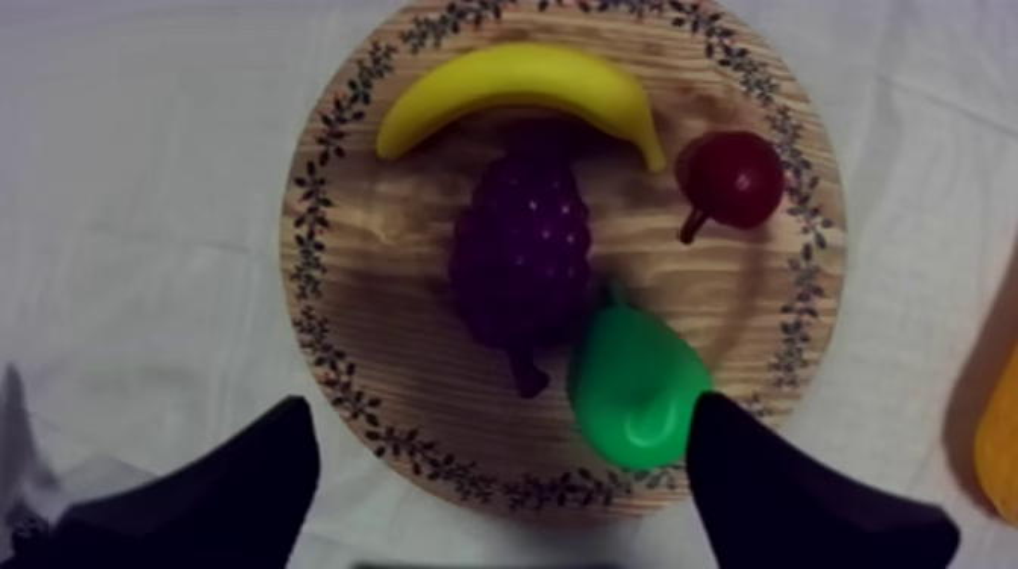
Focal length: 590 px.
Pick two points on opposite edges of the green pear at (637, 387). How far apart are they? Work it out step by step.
Actual size ≈ 6.6 cm
Endpoints: (607, 459), (665, 324)
Size in the image = √((665 - 607)² + (459 - 324)²) = 147 px
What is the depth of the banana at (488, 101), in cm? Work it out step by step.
Actual size ≈ 12.1 cm
Endpoints: (399, 97), (650, 109)
Size in the image = √((650 - 399)² + (109 - 97)²) = 251 px
Depth = focal length · actual size / size in the image = 590 · 12.1 / 251 = 28.4 cm
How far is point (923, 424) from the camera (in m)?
0.28
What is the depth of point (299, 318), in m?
0.31
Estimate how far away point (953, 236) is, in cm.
27.4
